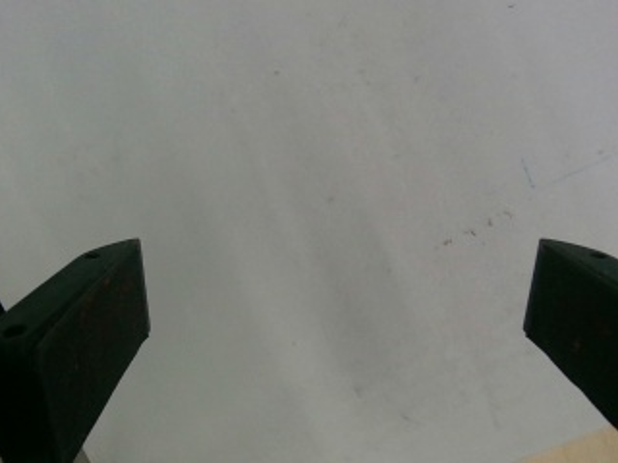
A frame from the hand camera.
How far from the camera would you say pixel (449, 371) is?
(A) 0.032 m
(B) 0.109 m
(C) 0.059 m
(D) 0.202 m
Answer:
D
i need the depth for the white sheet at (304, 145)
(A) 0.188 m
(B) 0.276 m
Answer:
A
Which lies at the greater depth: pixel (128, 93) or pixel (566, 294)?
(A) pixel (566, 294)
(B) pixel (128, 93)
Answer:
B
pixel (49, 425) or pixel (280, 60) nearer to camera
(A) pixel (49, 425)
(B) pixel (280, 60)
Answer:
A
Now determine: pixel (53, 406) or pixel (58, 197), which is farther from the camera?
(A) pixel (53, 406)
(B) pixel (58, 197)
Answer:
B
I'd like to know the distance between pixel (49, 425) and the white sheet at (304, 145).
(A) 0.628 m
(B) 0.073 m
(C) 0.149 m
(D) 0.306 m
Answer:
C
